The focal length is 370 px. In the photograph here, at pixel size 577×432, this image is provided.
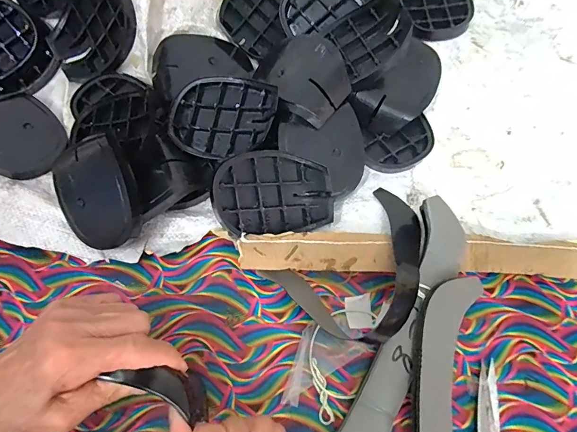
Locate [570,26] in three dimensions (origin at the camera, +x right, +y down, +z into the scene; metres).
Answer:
(0.348, -0.235, 0.469)

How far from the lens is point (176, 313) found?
1.156 feet

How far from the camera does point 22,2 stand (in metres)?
0.44

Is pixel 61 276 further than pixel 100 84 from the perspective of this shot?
No

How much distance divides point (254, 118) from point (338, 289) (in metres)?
0.20

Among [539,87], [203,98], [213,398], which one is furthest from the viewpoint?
[539,87]

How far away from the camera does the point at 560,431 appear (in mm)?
335

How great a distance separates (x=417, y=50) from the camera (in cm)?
44.2

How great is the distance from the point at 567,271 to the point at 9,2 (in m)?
0.69

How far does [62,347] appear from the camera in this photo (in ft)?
0.71

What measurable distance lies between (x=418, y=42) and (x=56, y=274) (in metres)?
0.47

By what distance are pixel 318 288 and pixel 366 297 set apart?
4.8cm

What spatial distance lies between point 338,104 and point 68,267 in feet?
1.05

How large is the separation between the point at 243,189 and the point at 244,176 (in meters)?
0.01

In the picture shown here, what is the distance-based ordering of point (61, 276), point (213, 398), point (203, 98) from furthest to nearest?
point (203, 98), point (61, 276), point (213, 398)

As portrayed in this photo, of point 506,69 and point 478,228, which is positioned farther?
point 506,69

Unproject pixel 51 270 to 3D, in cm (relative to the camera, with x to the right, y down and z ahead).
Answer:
(-23.4, 5.4, 36.2)

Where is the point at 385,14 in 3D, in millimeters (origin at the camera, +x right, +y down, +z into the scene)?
(104, -217, 402)

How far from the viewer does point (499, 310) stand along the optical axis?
0.38 metres

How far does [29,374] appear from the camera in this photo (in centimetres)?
21.5

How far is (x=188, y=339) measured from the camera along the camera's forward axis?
342 millimetres

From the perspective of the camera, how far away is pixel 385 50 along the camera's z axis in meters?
0.40

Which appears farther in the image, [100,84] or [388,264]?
[100,84]
